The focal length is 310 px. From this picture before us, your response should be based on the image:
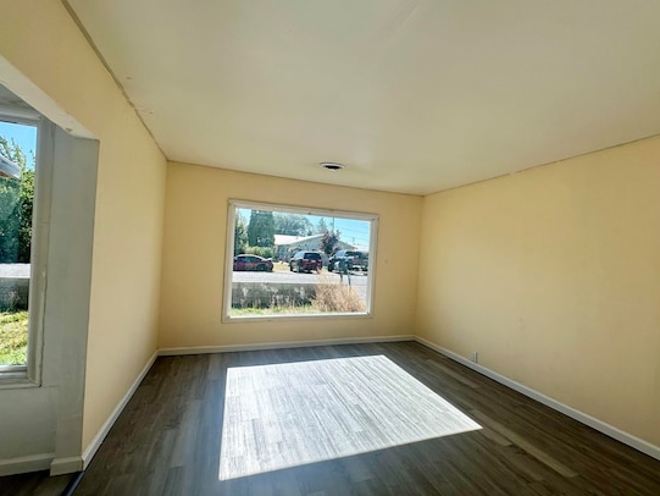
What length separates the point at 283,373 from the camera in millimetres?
3369

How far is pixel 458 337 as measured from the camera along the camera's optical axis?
3.96 m

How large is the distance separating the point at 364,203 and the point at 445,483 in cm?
354

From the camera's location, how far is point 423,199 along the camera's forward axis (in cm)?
492

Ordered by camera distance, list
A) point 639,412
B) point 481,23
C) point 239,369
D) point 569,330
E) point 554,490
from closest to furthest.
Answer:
point 481,23
point 554,490
point 639,412
point 569,330
point 239,369

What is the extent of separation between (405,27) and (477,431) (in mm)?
2755

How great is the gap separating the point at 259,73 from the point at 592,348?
3328mm

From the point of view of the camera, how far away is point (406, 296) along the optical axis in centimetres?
485

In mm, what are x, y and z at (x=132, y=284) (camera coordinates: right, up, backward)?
(-1634, -307, -2669)

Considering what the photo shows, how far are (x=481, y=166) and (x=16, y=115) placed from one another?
3.63 meters

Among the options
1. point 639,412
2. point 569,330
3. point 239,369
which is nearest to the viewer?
point 639,412

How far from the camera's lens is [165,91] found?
212 centimetres

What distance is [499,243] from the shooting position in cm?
349

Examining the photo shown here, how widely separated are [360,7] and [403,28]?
0.71 feet

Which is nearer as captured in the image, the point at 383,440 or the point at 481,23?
the point at 481,23

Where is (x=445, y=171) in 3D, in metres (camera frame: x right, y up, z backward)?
(1.36, 0.87, -3.48)

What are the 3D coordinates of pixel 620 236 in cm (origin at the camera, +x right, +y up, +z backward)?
(238, 9, -235)

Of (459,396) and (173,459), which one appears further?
(459,396)

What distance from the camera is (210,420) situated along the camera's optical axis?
7.97 feet

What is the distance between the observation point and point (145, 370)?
3.26 m

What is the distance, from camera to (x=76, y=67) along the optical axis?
62.4 inches

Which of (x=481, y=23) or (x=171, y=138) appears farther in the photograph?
(x=171, y=138)

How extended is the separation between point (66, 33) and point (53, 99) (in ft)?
1.06
